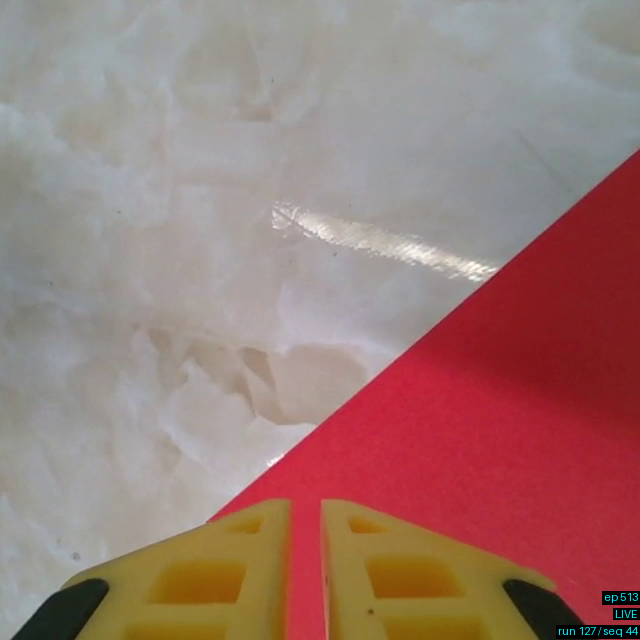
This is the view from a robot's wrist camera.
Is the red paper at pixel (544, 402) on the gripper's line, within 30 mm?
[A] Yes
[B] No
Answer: B
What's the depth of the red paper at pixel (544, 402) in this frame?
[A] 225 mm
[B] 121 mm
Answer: B
